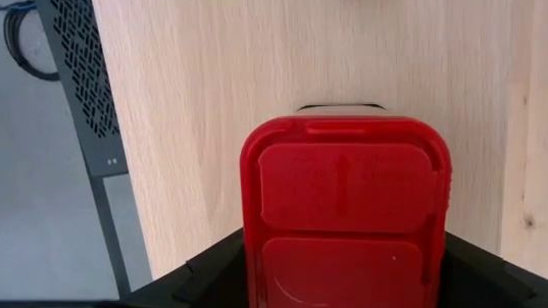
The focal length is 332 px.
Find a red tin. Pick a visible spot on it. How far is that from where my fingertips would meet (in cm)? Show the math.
Where the fingertips would meet: at (339, 236), depth ≈ 11.0 cm
Red tin: at (346, 236), depth ≈ 7.7 cm
Forward = object depth − fingertip depth = 7.7 − 11.0 = -3.3 cm
Right of the fingertips ≈ -0.1 cm
Down from the fingertips ≈ -0.5 cm
Straight-line distance = √(forward² + right² + down²) = √((-3.3)² + (-0.1)² + (-0.5)²) = 3.3 cm
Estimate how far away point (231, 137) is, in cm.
17.0
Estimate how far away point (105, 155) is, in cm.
55.3
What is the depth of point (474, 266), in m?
0.073
